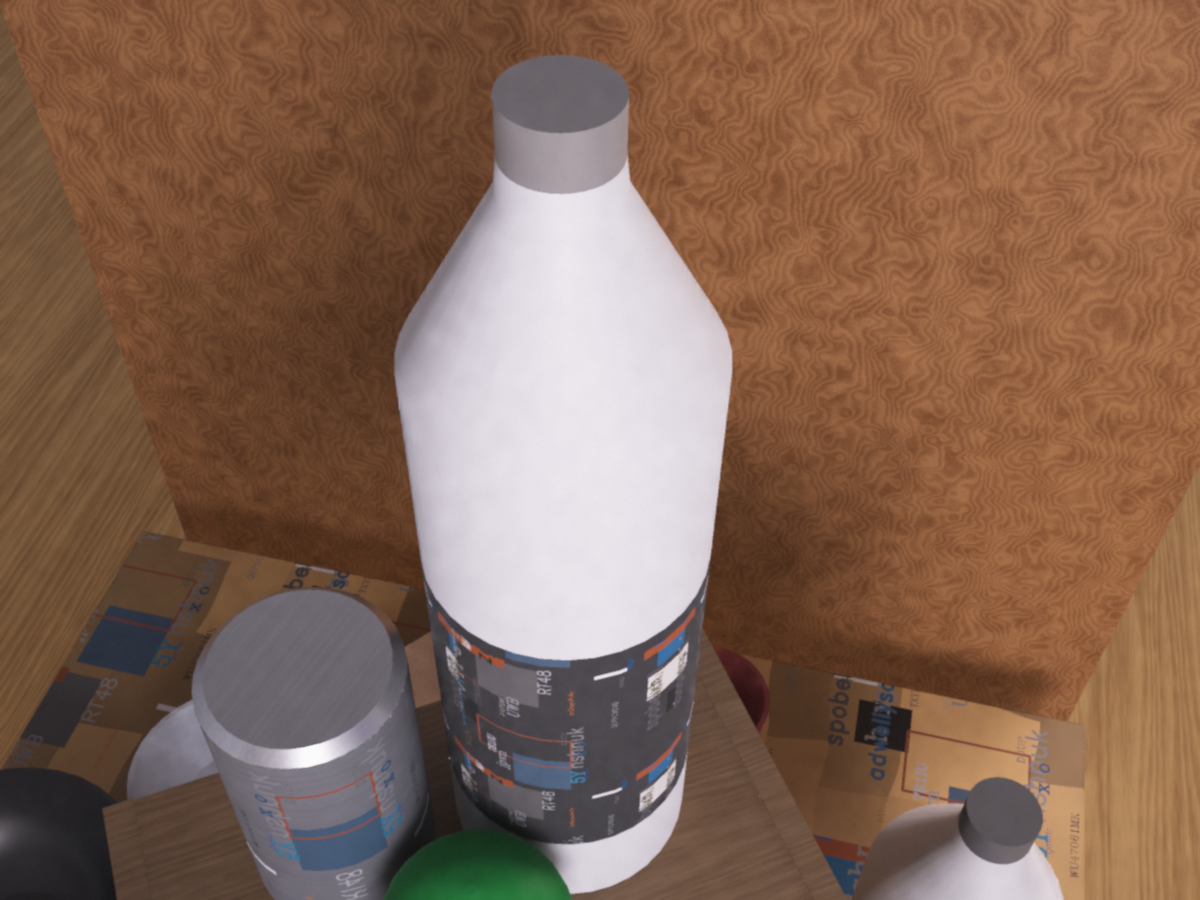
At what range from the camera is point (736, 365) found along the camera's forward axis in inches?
32.79

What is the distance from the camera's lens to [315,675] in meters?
0.416

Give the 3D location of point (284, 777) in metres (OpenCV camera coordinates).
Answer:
(-0.094, 0.097, 0.403)

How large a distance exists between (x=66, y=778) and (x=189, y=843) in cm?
35.5

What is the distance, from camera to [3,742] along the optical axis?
1774mm

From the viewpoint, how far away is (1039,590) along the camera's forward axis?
0.919 meters

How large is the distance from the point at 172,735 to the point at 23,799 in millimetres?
94

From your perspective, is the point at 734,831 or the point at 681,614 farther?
the point at 734,831

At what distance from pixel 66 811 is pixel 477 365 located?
2.106 ft

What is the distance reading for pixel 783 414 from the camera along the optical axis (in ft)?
2.803

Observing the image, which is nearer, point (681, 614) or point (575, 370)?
point (575, 370)

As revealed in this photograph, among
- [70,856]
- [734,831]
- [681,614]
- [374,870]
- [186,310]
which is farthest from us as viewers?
[186,310]

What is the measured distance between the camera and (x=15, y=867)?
836 millimetres

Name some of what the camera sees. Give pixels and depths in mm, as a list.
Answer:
- bottle [565,483]: 325 mm

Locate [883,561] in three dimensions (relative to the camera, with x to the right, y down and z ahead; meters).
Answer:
(0.196, 0.077, 0.936)

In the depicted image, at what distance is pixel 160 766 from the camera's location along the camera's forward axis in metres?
0.870

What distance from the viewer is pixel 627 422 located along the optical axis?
32.3 centimetres

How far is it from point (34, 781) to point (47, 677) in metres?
1.098
